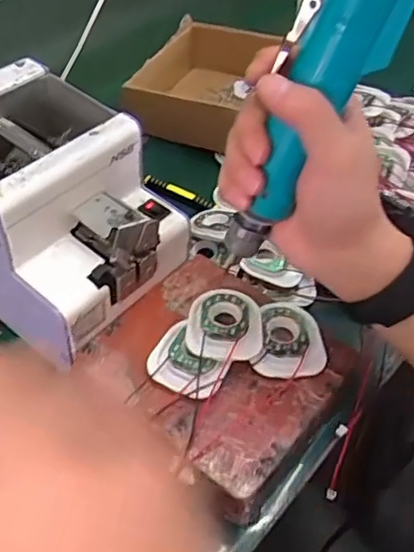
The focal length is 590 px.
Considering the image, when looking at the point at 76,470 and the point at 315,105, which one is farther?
the point at 315,105

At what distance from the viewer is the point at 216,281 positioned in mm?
440

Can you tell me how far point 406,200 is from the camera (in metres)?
0.523

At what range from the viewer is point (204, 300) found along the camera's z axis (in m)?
0.409

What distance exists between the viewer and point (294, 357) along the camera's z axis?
1.267 feet

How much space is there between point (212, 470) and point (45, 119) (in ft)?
0.963

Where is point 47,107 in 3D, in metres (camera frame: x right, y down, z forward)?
(-0.125, -0.133, 0.449)

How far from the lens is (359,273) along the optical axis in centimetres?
32.8

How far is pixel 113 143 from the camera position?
1.266 feet

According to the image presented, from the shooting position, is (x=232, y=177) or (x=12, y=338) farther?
(x=12, y=338)

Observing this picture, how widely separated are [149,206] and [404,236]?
17.9 cm

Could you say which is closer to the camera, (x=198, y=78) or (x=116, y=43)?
(x=198, y=78)

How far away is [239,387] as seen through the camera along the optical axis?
0.378 m

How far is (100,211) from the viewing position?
390 mm

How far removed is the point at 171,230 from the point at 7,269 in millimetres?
115

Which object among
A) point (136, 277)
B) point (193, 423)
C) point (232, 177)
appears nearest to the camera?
point (232, 177)

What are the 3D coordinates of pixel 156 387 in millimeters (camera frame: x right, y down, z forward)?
(-32, 70, 372)

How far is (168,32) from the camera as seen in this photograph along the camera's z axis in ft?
2.947

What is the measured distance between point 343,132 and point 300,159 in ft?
0.085

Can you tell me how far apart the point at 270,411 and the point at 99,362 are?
0.372 feet

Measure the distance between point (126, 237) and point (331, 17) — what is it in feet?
0.607

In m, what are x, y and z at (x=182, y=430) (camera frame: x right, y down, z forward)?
(-0.015, 0.091, 0.355)

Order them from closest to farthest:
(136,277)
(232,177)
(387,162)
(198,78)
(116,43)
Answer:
(232,177) < (136,277) < (387,162) < (198,78) < (116,43)
